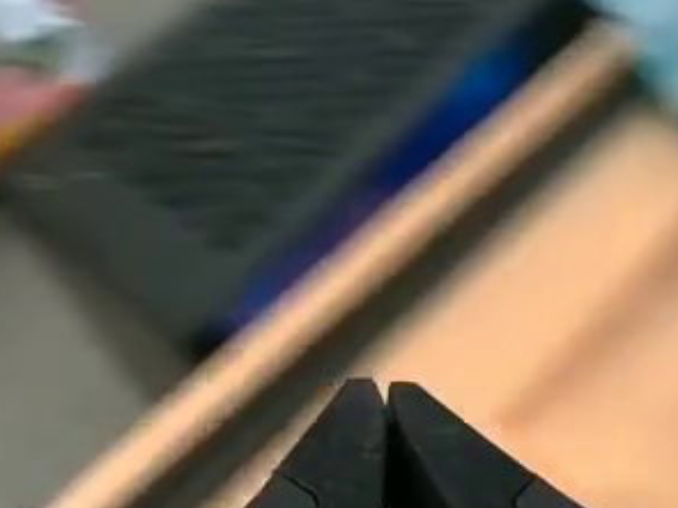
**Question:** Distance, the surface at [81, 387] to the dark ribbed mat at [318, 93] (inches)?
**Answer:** 26.1

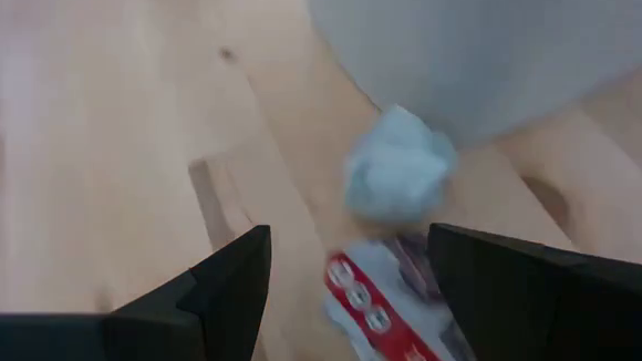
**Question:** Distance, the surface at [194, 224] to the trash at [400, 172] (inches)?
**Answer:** 3.7

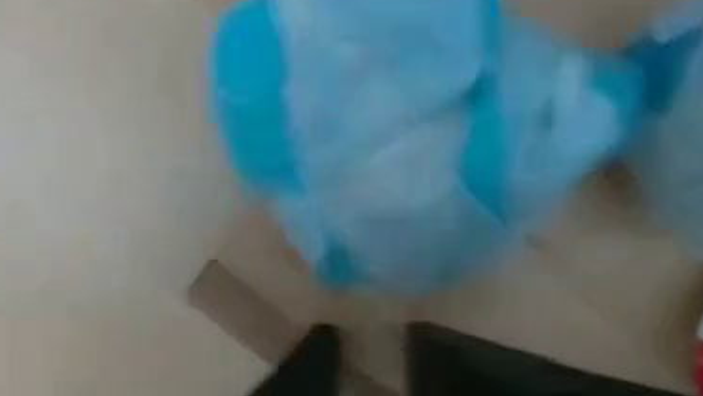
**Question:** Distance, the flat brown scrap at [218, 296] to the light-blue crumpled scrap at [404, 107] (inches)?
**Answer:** 2.1

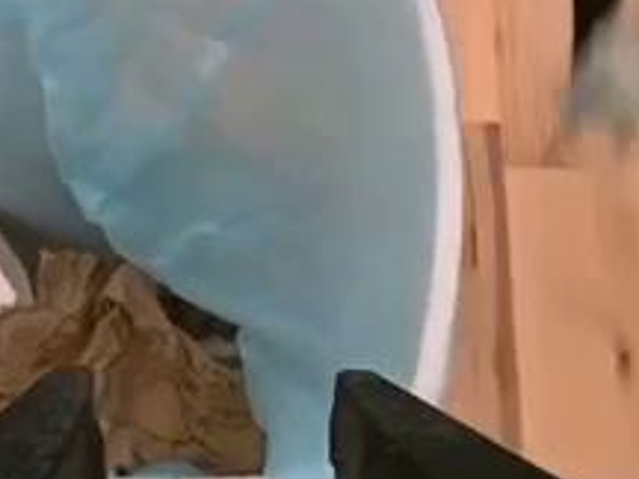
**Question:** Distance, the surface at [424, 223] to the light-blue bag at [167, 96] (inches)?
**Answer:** 4.6

